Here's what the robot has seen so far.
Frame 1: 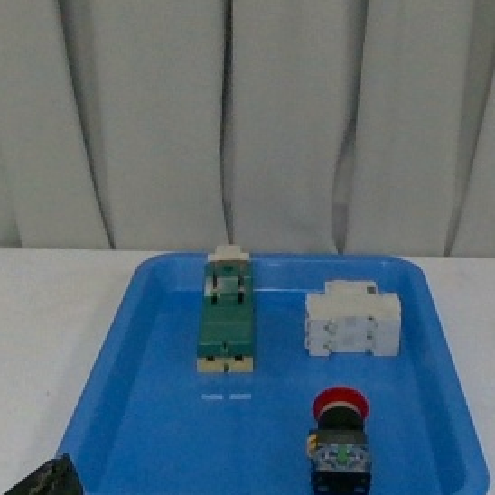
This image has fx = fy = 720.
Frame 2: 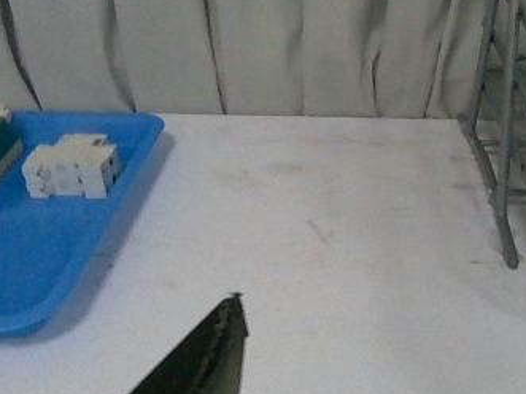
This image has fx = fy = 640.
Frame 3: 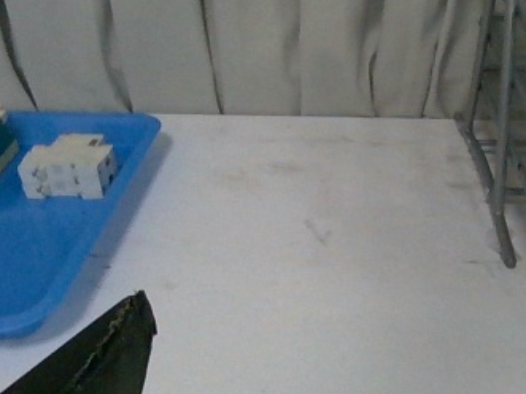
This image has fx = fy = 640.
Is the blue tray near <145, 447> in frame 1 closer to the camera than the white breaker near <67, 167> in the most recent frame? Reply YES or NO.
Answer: YES.
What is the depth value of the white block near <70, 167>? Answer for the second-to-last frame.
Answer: Approximately 58.1 cm.
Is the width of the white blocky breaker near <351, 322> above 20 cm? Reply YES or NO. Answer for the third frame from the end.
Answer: NO.
